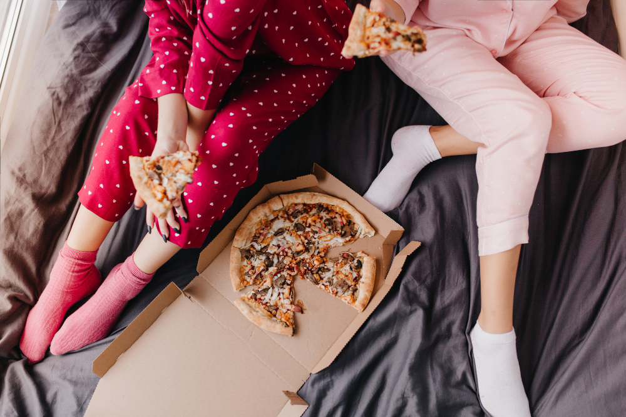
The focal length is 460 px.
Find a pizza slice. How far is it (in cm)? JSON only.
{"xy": [344, 277], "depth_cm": 90.4}
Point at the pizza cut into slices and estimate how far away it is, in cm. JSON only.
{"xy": [300, 255], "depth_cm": 93.0}
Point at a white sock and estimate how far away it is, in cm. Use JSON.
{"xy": [402, 166], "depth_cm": 93.2}
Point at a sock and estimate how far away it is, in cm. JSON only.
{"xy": [58, 299], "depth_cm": 88.2}
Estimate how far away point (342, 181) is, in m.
0.99
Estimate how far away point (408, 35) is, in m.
0.63
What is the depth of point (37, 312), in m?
0.89
